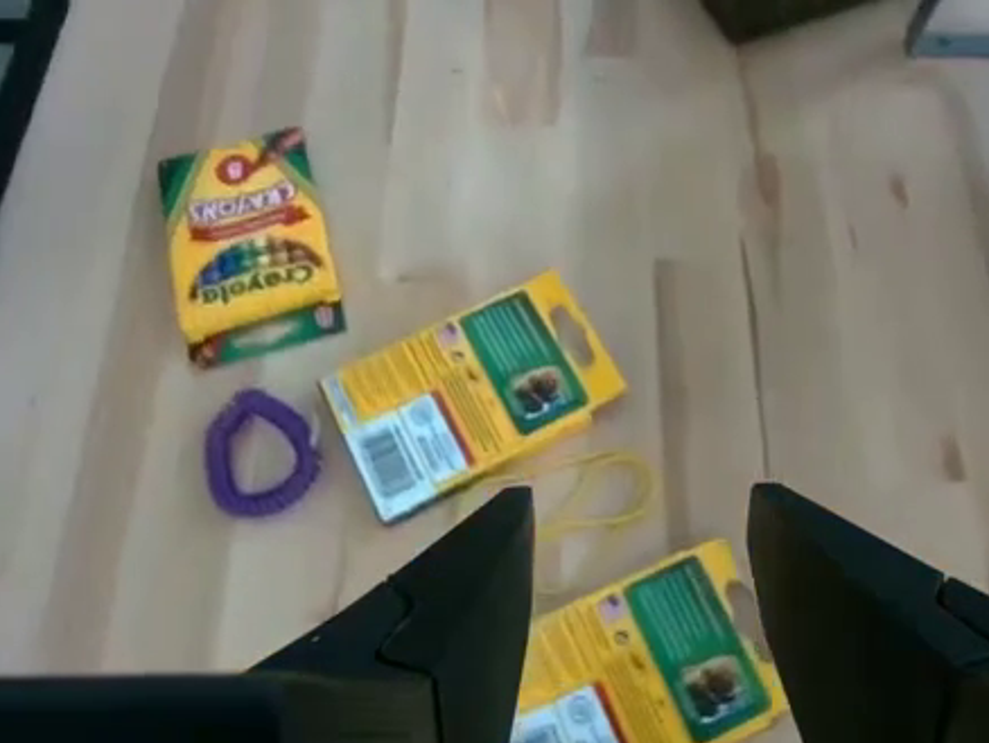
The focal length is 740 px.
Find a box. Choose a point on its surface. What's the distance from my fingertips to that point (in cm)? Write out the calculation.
Where the fingertips would meet: at (659, 528), depth ≈ 10.9 cm
Box: at (254, 267), depth ≈ 33.3 cm
Ahead = object depth - fingertip depth = 33.3 - 10.9 = 22.4 cm
Right of the fingertips ≈ -16.2 cm
Down from the fingertips ≈ -8.0 cm
Distance = √(ahead² + right² + down²) = √(22.4² + (-16.2)² + (-8.0)²) = 28.8 cm
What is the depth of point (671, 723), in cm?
26.8
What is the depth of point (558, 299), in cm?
32.8
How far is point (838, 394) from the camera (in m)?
0.329
